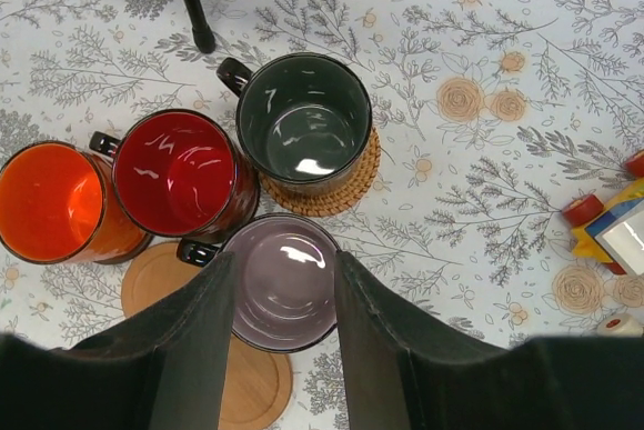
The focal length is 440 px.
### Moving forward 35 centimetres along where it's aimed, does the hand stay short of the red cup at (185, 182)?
no

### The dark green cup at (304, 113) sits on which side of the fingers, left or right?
right

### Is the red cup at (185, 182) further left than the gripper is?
yes

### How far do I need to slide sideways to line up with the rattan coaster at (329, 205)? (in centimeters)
right: 3.4 centimetres

